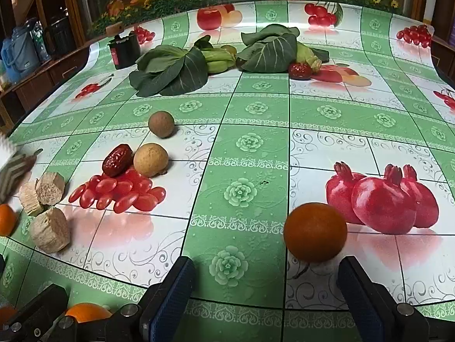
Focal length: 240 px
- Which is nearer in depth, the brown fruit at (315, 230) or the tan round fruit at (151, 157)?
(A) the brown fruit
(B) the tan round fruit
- (A) the brown fruit
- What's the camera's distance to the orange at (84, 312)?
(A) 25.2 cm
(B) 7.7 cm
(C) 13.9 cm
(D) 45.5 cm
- (B) 7.7 cm
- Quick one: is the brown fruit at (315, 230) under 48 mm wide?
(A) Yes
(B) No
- (A) Yes
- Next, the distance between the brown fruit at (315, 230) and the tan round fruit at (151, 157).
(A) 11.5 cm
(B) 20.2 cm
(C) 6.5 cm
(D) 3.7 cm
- (A) 11.5 cm
